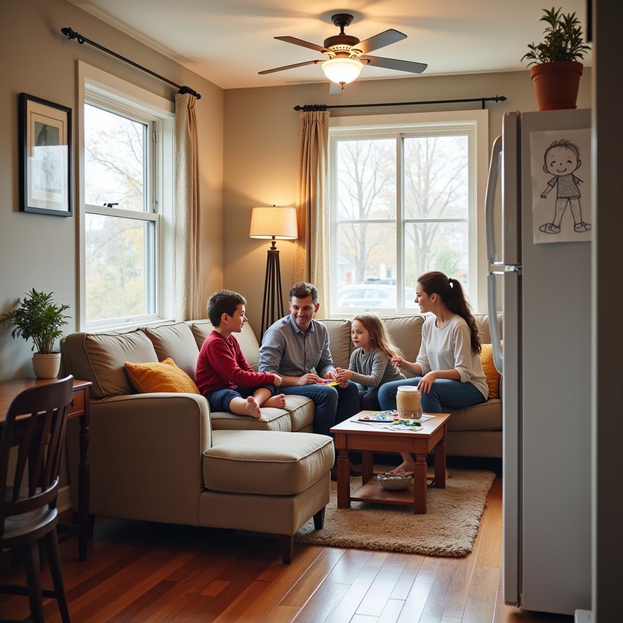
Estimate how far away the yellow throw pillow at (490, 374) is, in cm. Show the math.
Opposite edges: (486, 344), (497, 399)
Real size ~ 36.0 cm
Apparent size = sqrt((497 - 486)**2 + (399 - 344)**2) = 56 px
Focal length ~ 700 px
Distance = focal length * real size / apparent size = 700 * 36.0 / 56 = 450.0 cm
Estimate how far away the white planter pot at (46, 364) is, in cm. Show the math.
Opposite edges: (32, 365), (60, 365)
Real size ~ 12.7 cm
Apparent size = 60 - 32 = 28 px
Distance = focal length * real size / apparent size = 700 * 12.7 / 28 = 317.5 cm
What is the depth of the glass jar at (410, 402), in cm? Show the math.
Opposite edges: (409, 385), (409, 419)
Real size ~ 18.5 cm
Apparent size = 419 - 385 = 34 px
Distance = focal length * real size / apparent size = 700 * 18.5 / 34 = 380.9 cm
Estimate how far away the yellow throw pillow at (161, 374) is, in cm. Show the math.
Opposite edges: (125, 363), (199, 393)
Real size ~ 40.0 cm
Apparent size = sqrt((199 - 125)**2 + (393 - 363)**2) = 80 px
Distance = focal length * real size / apparent size = 700 * 40.0 / 80 = 350.0 cm
